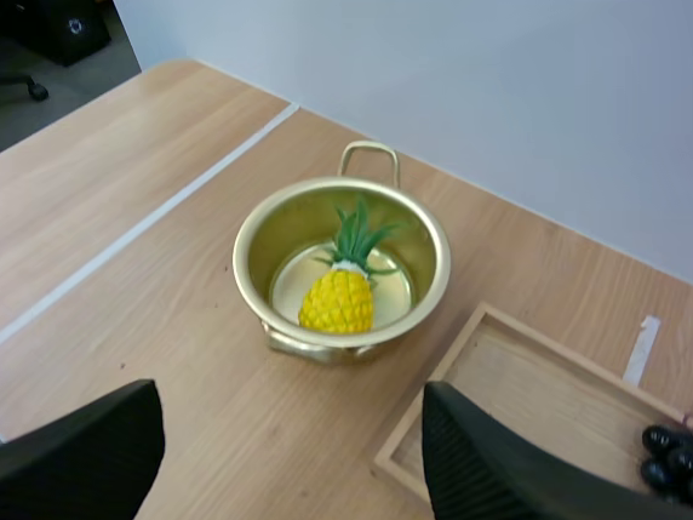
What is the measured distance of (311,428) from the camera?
0.345m

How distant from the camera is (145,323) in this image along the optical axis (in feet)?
1.298

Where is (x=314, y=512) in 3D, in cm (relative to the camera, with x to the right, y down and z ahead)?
(-2.2, 17.0, 30.9)

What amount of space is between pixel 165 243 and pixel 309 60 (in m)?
0.260

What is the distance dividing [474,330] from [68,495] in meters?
0.341

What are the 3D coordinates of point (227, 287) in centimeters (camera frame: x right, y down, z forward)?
(-10.7, 2.5, 42.0)

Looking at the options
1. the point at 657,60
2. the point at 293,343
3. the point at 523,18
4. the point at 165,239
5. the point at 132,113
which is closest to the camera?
the point at 293,343

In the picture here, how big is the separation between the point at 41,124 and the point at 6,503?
2.174 m

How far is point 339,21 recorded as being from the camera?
1.550ft

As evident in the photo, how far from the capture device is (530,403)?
1.145 ft

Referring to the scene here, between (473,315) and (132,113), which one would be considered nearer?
(473,315)

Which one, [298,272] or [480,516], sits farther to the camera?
[298,272]

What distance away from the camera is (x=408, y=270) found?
1.376 feet

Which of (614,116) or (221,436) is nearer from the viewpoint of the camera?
(221,436)

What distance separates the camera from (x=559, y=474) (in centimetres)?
6.9

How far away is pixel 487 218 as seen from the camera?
47.7 cm

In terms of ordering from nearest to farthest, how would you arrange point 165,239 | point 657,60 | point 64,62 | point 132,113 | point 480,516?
point 480,516 → point 657,60 → point 165,239 → point 132,113 → point 64,62

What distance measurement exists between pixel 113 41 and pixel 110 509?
8.496 ft

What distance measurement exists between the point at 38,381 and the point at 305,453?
21.9 cm

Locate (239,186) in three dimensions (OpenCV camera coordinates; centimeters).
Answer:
(-11.4, -7.9, 50.2)

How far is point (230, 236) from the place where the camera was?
1.503 feet

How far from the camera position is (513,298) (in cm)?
41.8

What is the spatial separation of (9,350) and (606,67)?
0.521 m
